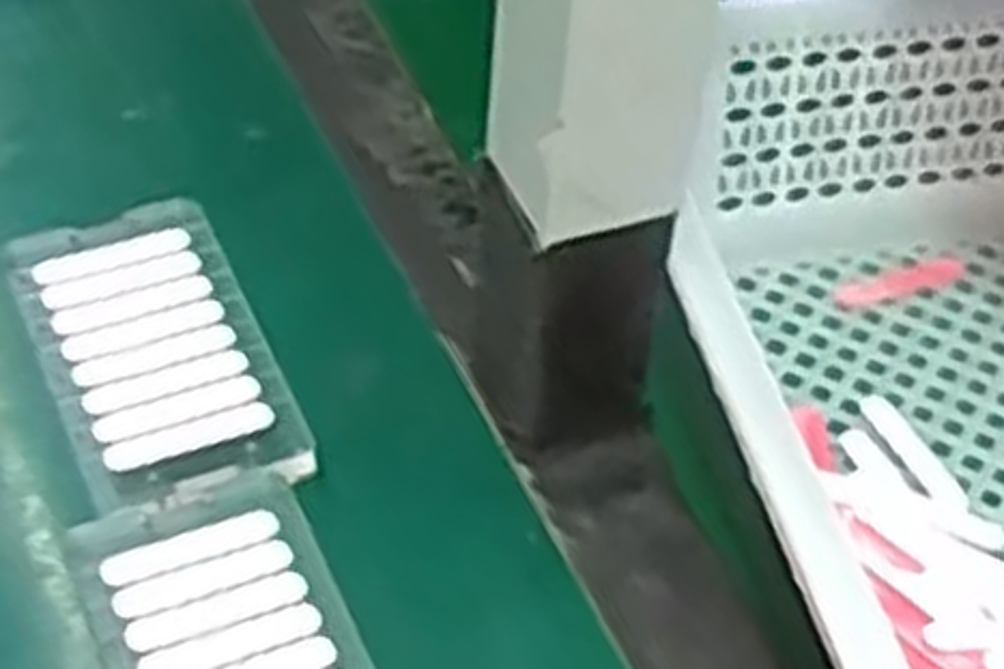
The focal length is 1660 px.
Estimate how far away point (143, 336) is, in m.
0.513
